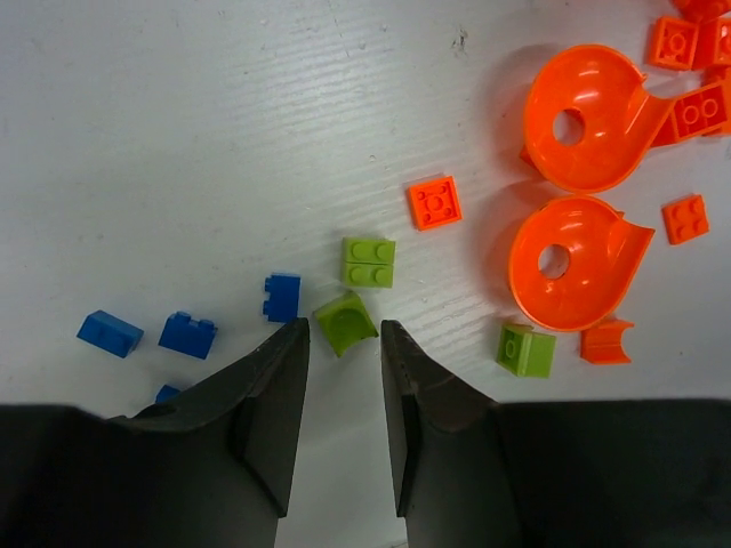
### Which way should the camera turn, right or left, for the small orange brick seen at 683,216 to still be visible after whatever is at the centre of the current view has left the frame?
Right

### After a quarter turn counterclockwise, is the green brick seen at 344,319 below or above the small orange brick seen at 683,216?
Below

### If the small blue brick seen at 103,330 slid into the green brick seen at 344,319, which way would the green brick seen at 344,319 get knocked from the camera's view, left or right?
Right

